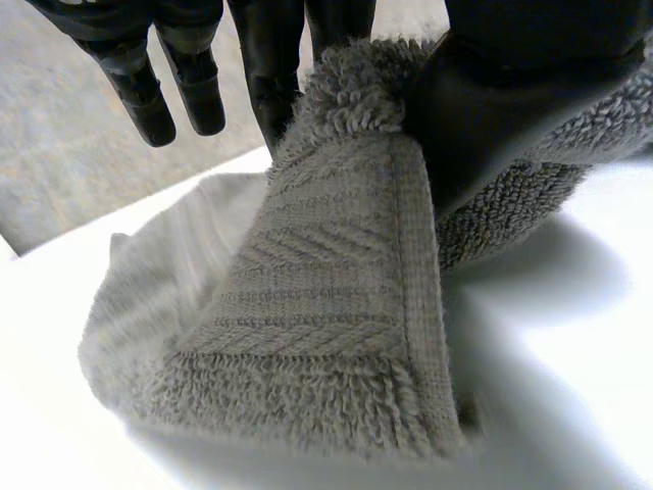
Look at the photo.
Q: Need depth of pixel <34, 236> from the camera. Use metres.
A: 0.652m.
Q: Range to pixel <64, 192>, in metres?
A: 0.642m.
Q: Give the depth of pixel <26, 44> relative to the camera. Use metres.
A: 0.561m.
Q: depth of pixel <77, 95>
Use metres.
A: 0.597m.
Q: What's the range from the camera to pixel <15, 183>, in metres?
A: 0.620m.
